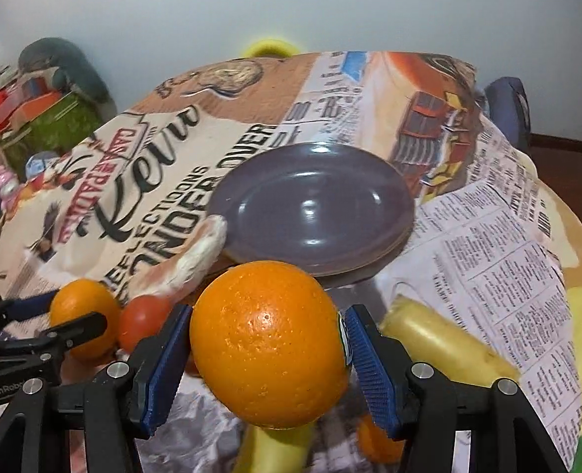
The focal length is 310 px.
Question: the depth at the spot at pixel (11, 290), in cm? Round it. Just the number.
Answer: 26

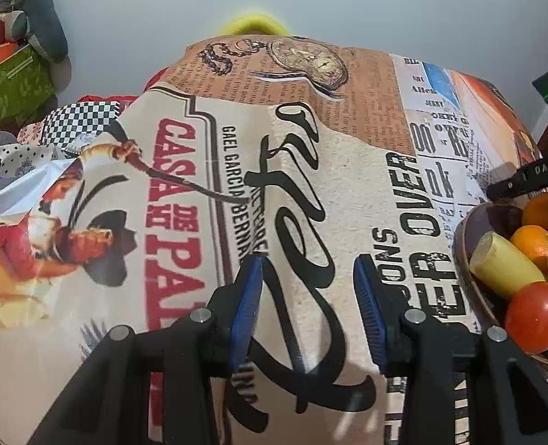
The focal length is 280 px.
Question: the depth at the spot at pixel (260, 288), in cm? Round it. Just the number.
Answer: 11

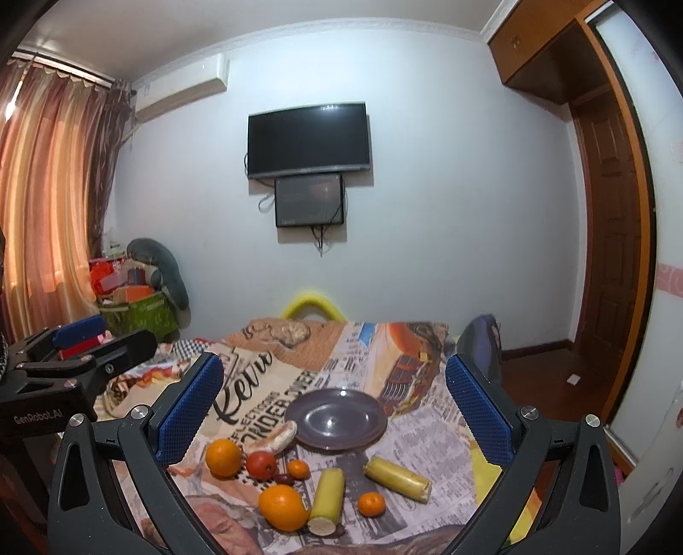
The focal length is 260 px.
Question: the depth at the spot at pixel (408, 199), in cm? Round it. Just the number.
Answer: 147

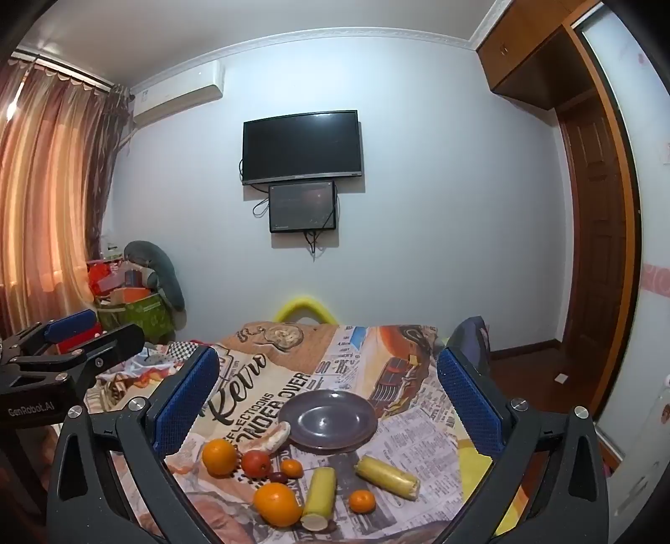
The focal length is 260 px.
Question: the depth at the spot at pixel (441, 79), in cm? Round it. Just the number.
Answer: 131

